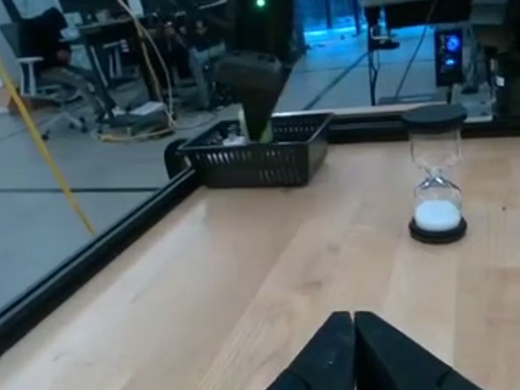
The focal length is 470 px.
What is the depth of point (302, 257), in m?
0.380
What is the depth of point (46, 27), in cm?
371.8
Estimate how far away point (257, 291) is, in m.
0.346
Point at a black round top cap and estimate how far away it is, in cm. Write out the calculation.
Location: (431, 118)
Edge pixels: (402, 119), (466, 119)
Size in pixels = 466 - 402 = 64 px
Real size ≈ 4.4 cm
Distance from the camera = focal length × real size / size in pixels = 470 × 4.4 / 64 = 32.3 cm
